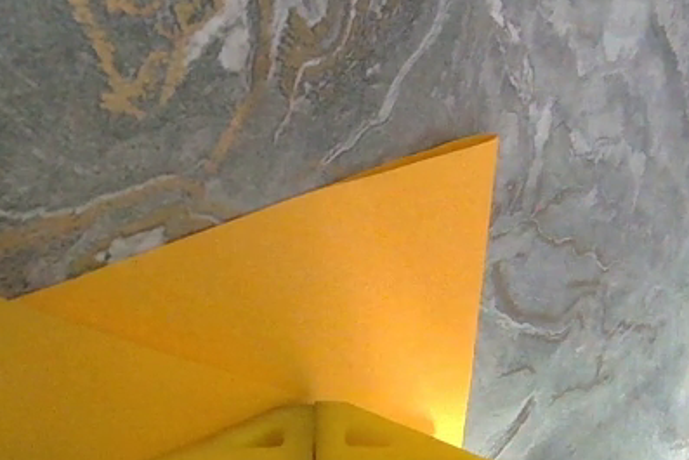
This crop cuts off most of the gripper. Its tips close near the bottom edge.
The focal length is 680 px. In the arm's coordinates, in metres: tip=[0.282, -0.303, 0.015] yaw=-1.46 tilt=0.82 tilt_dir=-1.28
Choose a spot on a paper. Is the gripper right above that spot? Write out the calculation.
Paper: at (327, 271)
Going straight down, the gripper lands at: (298, 434)
Offset right in the picture: about 0.004 m
Offset up in the picture: about 0.025 m
Picture right, in the arm's axes = (cos(yaw), sin(yaw)) = (cos(-1.46), sin(-1.46)) = (0.111, -0.994)
Picture up, in the arm's axes = (-sin(yaw), cos(yaw)) = (0.994, 0.111)
Move = offset right * picture right + offset up * picture up = 0.004 * (0.111, -0.994) + 0.025 * (0.994, 0.111) = (0.025, -0.001) m
Target = tip + move = (0.282, -0.303) + (0.025, -0.001) = (0.307, -0.304) m
Distance to move = sqrt(0.025^2 + (-0.001)^2) = 0.025 m
Lined up (within 0.02 m)? 0.025 >= 0.02, so no
